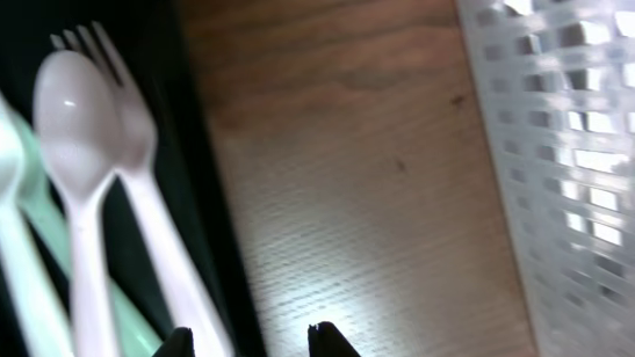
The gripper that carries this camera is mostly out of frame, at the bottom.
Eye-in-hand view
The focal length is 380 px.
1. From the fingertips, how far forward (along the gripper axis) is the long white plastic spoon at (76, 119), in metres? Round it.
Approx. 0.07 metres
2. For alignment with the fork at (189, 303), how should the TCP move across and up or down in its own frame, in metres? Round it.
Left: 0.03 metres, down: 0.04 metres
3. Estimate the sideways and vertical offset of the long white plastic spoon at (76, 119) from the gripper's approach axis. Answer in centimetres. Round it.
Left: 7 centimetres, up: 4 centimetres
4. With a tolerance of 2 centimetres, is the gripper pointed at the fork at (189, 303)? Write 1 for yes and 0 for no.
0
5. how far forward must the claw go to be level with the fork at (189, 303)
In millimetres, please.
Approx. 65 millimetres
